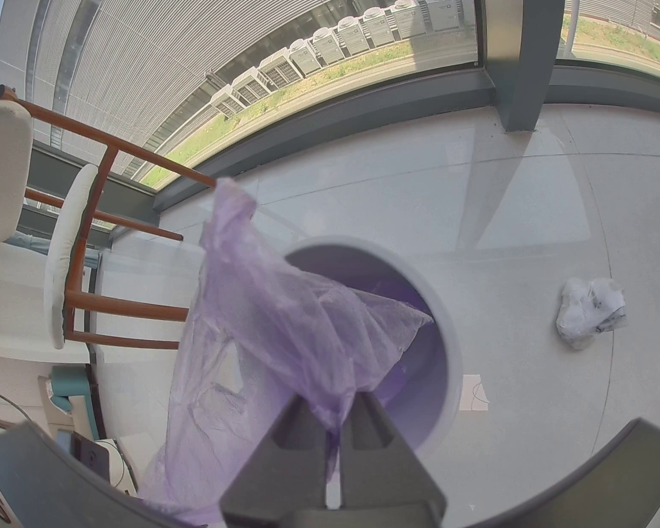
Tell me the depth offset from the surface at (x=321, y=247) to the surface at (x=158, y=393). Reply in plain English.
63.3 centimeters more distance.
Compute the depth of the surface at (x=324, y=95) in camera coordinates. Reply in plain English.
The depth is 45.8 centimeters.
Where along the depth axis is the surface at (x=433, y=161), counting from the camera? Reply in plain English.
Somewhere near 38.8 centimeters.
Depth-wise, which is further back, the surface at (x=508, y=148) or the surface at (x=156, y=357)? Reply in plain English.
The surface at (x=156, y=357) is further away.
